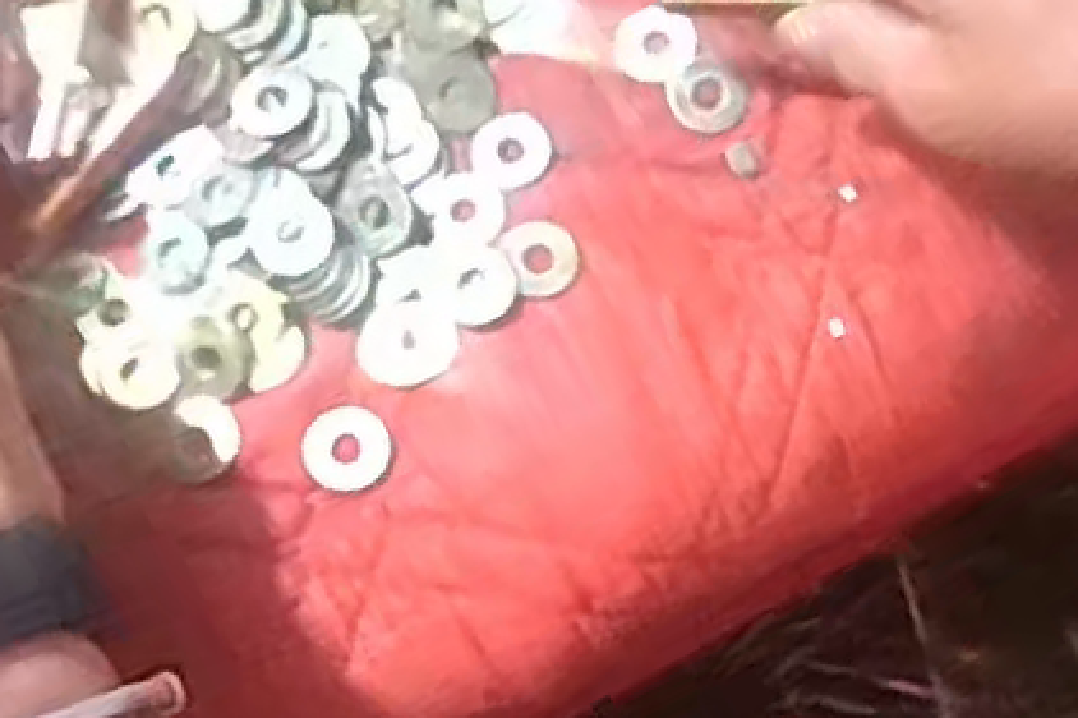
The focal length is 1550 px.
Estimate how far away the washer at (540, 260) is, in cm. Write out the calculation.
Opposite edges: (528, 221), (558, 296)
True span ≈ 2.2 cm
Span in the image = √((558 - 528)² + (296 - 221)²) = 81 px
Distance from the camera = focal length · true span / span in the image = 1550 · 2.2 / 81 = 42.1 cm
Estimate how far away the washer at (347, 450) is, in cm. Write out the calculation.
Opposite edges: (300, 450), (394, 450)
True span ≈ 2.5 cm
Span in the image = 394 - 300 = 94 px
Distance from the camera = focal length · true span / span in the image = 1550 · 2.5 / 94 = 41.2 cm
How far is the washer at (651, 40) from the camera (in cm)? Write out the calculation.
Opposite edges: (612, 46), (699, 46)
True span ≈ 2.4 cm
Span in the image = 699 - 612 = 87 px
Distance from the camera = focal length · true span / span in the image = 1550 · 2.4 / 87 = 42.8 cm
